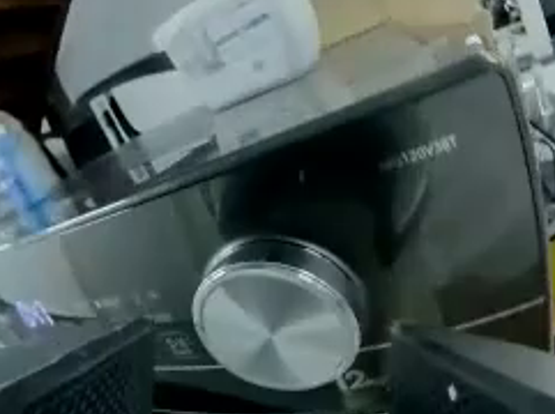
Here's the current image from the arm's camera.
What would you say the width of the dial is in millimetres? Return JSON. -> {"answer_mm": 60}
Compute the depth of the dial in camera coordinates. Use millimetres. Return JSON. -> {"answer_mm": 115}
